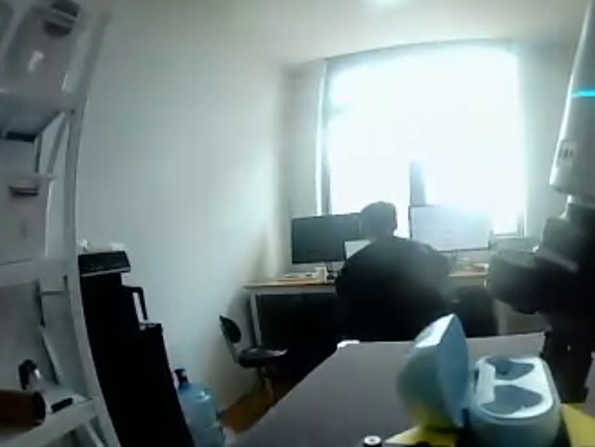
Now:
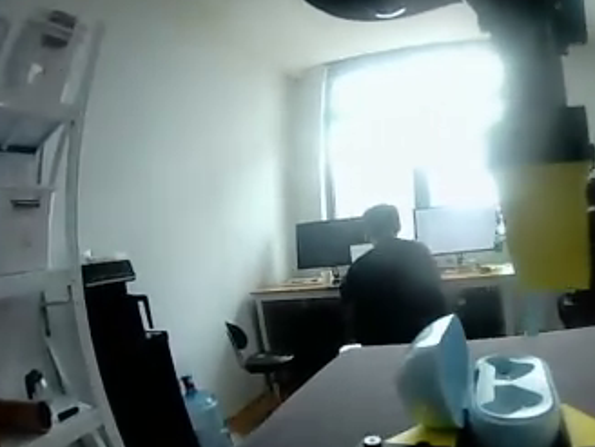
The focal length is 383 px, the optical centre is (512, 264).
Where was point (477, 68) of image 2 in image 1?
[477, 68]
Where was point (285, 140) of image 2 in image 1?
[283, 135]
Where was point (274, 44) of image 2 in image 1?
[275, 38]
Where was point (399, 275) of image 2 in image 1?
[396, 272]
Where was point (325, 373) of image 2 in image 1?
[322, 369]
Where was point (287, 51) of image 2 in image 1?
[287, 46]
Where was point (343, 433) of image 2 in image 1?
[342, 432]
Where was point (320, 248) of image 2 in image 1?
[314, 243]
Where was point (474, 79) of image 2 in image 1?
[474, 79]
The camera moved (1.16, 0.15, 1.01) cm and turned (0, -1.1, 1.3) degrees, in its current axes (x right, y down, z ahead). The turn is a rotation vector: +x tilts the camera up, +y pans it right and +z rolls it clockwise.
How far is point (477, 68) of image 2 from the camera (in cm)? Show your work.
In image 1: (477, 68)
Lens distortion: too large to triangulate
Depth ≈ 266.2 cm
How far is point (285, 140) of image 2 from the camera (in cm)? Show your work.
In image 1: (283, 135)
Lens distortion: too large to triangulate
Depth ≈ 255.1 cm
